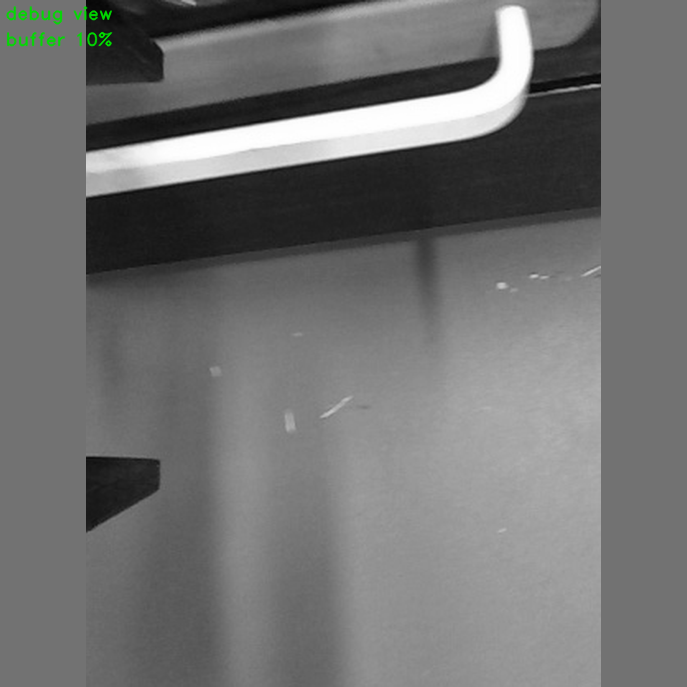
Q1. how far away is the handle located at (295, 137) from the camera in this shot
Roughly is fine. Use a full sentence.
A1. The handle located at (295, 137) is at a depth of 17 centimeters.

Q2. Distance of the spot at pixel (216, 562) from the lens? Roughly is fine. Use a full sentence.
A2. The camera is separated from the spot at pixel (216, 562) by 31 centimeters.

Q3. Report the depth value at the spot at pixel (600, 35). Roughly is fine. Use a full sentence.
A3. Looking through the camera, the spot at pixel (600, 35) is about 18 centimeters away.

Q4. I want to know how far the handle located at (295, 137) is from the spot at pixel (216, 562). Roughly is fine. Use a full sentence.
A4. The actual distance between the handle located at (295, 137) and the spot at pixel (216, 562) is close to 22 centimeters.

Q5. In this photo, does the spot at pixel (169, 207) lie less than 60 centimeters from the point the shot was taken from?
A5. Yes.

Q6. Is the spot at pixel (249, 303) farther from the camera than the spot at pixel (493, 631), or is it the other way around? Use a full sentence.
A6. Of the spot at pixel (249, 303) and the spot at pixel (493, 631), the one with the larger depth is the spot at pixel (249, 303).

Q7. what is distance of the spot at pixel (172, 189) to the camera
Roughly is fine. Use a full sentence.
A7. From where the picture was taken, the spot at pixel (172, 189) is about 26 centimeters away.

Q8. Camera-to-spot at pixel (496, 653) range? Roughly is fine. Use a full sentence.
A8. The camera sees the spot at pixel (496, 653) at a depth of 28 centimeters.

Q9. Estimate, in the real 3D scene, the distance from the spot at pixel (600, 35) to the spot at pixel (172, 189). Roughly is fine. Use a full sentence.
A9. In the real scene, the spot at pixel (600, 35) and the spot at pixel (172, 189) are separated by 17 centimeters, point to point.

